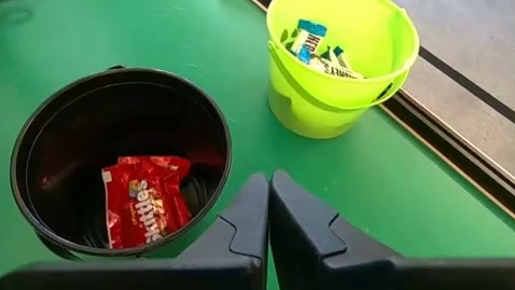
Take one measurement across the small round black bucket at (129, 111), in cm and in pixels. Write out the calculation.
Real span ≈ 14.2 cm
Edges: (22, 212), (220, 112)
Span in the image = √((220 - 22)² + (212 - 112)²) = 222 px
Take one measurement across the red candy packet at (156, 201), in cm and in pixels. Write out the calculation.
Real span ≈ 6.8 cm
Edges: (106, 203), (184, 201)
Span in the image = √((184 - 106)² + (203 - 201)²) = 78 px
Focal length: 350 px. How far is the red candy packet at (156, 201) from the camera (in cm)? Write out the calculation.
Depth = focal length × real span / span in the image = 350 × 6.8 / 78 = 30.5 cm
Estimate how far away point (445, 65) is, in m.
1.77
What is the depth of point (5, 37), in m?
0.45
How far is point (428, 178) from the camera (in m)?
0.38
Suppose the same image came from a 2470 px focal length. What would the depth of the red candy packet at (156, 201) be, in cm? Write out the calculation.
Depth = focal length × real span / span in the image = 2470 × 6.8 / 78 = 215.3 cm
